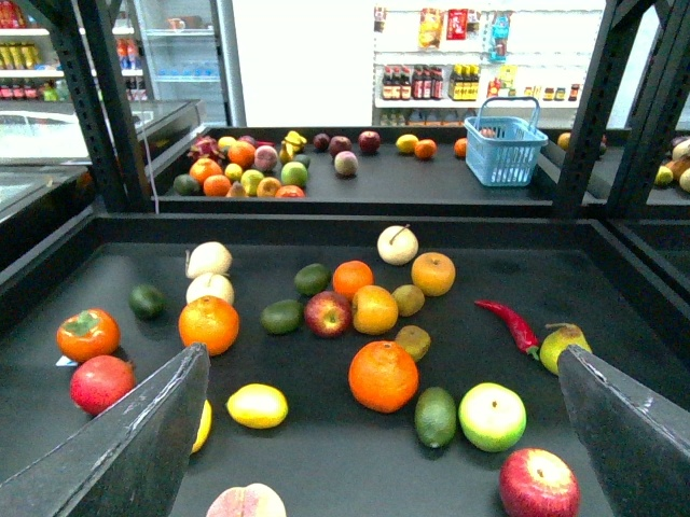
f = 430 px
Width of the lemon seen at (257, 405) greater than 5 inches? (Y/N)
N
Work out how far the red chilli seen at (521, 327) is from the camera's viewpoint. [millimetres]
734 millimetres
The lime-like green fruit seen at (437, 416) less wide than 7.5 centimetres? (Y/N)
Y
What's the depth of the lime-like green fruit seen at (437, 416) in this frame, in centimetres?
54.9 centimetres
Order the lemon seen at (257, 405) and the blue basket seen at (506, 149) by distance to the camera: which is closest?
the lemon
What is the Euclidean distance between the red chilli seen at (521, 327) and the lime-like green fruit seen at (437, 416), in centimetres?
27.5 centimetres
